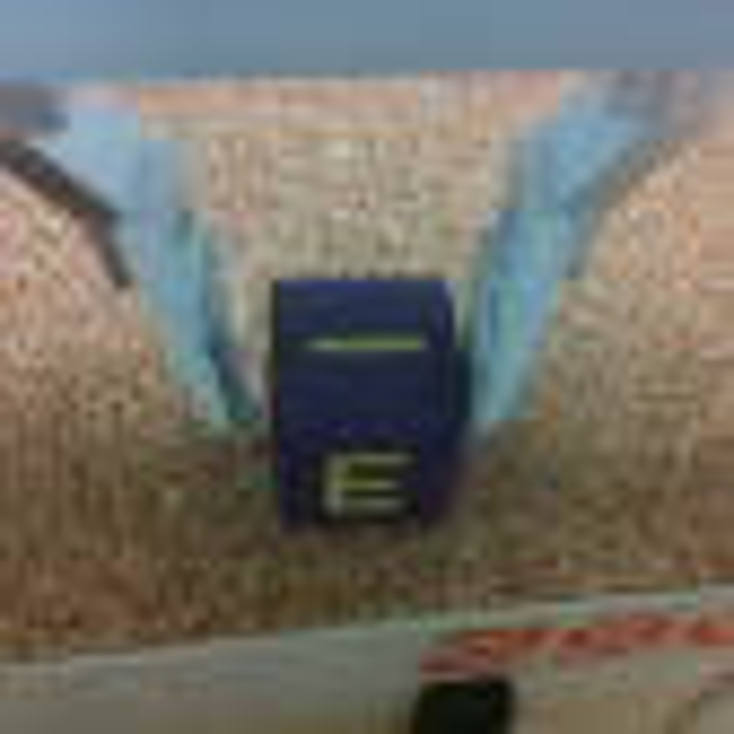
Q1. Looking at this photo, is the spot at pixel 249,345 farther from the camera than the dark purple block seen at 362,406?
A1. Yep

Q2. depth of the spot at pixel 450,423
(in inches)
A2. Depth: 6.8 inches.

Q3. How far do you reckon the spot at pixel 249,345 is from the dark purple block seen at 362,406, in inches?
A3. Estimated: 1.8 inches.

Q4. From the camera, how far is the spot at pixel 257,581, in inches?
A4. 6.9 inches or so.

Q5. Tell me how far into the scene the spot at pixel 650,432 sits, measured from the camera. (in inches)
A5. Depth: 7.9 inches.

